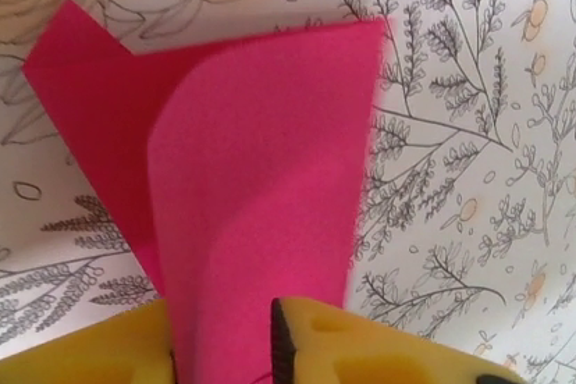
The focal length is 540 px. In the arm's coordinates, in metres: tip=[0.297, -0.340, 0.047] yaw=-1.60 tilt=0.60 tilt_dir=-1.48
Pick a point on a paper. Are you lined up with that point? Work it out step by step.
Paper: at (248, 163)
Going straight down, the gripper lands at: (165, 249)
Offset right in the picture ~ 0.019 m
Offset up in the picture ~ 0.016 m
Picture right, in the arm's axes = (cos(yaw), sin(yaw)) = (cos(-1.60), sin(-1.60)) = (-0.029, -1.000)
Picture up, in the arm's axes = (-sin(yaw), cos(yaw)) = (1.000, -0.029)
Move = offset right * picture right + offset up * picture up = 0.019 * (-0.029, -1.000) + 0.016 * (1.000, -0.029) = (0.015, -0.019) m
New position = tip + move = (0.297, -0.340) + (0.015, -0.019) = (0.312, -0.359) m
Length of the move = sqrt(0.015**2 + (-0.019)**2) = 0.024 m
Lined up (within 0.02 m)? 0.024 >= 0.02, so no
